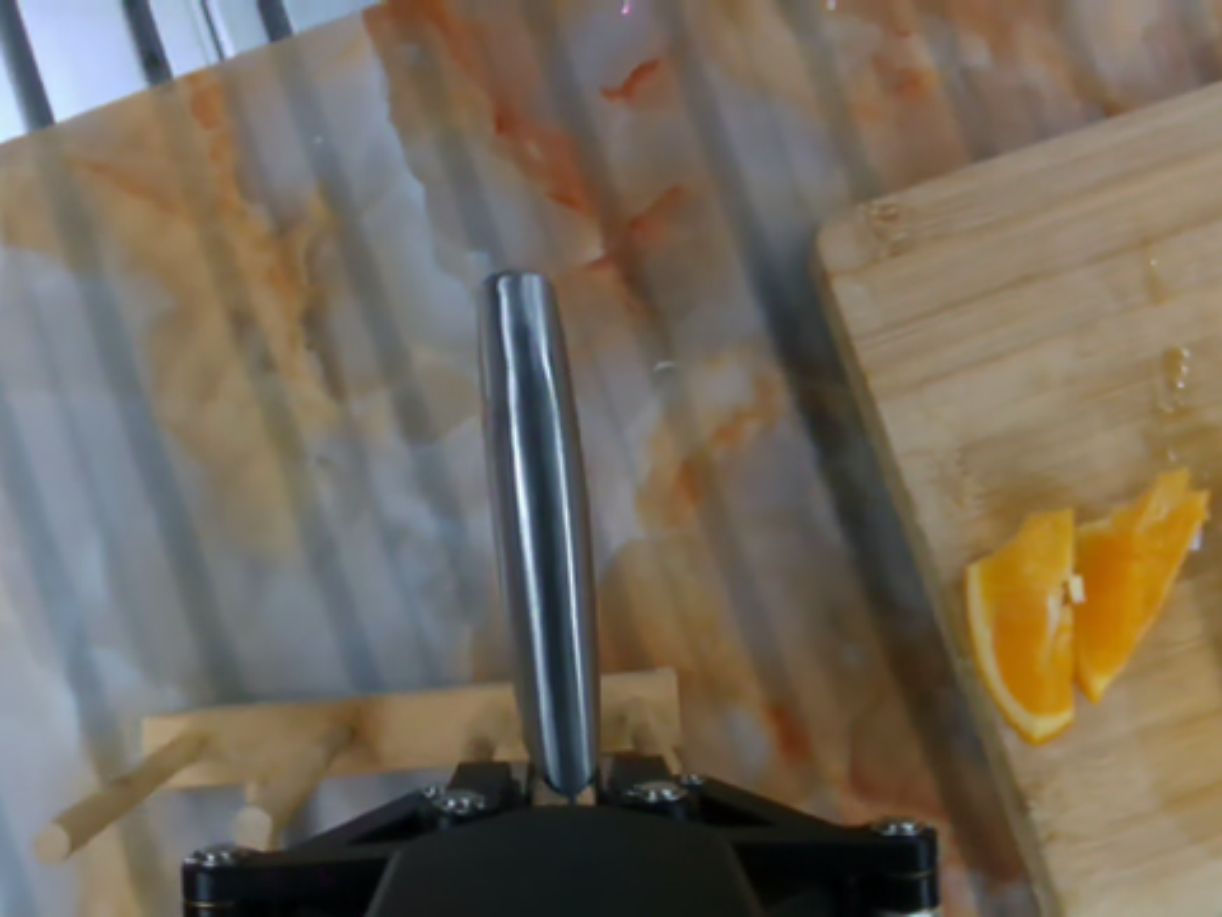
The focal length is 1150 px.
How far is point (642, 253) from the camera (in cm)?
37.0
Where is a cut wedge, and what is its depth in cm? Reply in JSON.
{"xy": [1022, 582], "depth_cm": 32.2}
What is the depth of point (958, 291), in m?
0.354
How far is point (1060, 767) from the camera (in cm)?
34.5
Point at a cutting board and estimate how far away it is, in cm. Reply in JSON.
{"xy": [1101, 304], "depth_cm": 35.4}
